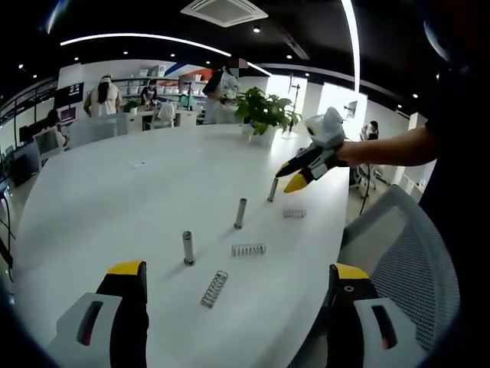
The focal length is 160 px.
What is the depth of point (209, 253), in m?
0.228
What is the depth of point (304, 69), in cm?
395.8
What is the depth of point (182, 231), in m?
0.255
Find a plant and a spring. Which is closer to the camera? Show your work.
Plant: pixel (261, 110), depth ≈ 79.5 cm
Spring: pixel (239, 249), depth ≈ 24.4 cm
Compare the depths: 24.4 < 79.5
Closer to the camera: spring
